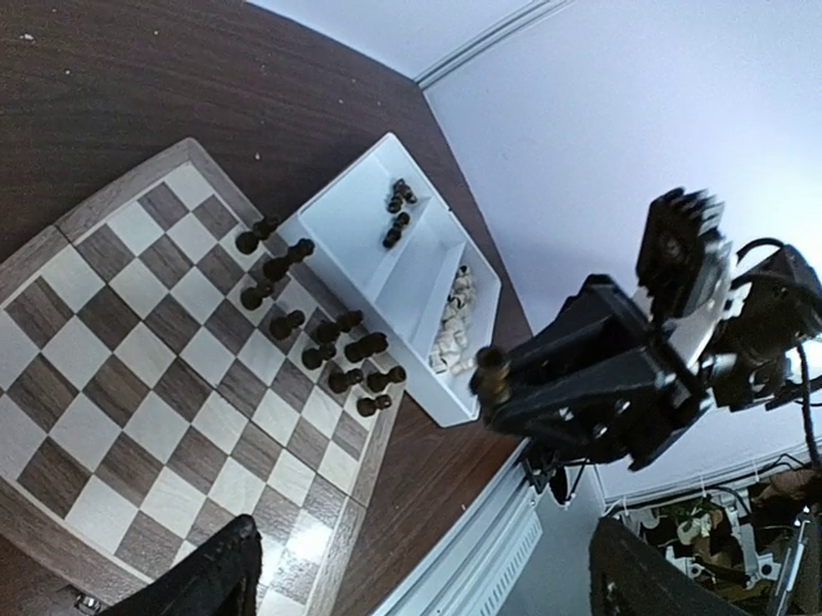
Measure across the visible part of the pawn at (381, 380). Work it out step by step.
Real size ~ 3.5 cm
Edge pixels: (367, 385), (405, 372)
Size in the image = sqrt((405 - 367)**2 + (385 - 372)**2) = 40 px
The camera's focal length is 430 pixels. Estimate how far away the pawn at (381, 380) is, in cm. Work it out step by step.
Depth = focal length * real size / size in the image = 430 * 3.5 / 40 = 37.6 cm
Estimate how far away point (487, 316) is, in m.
0.57
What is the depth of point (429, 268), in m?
0.56
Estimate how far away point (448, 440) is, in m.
0.46
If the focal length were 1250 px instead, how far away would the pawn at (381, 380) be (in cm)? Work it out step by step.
Depth = focal length * real size / size in the image = 1250 * 3.5 / 40 = 109.4 cm
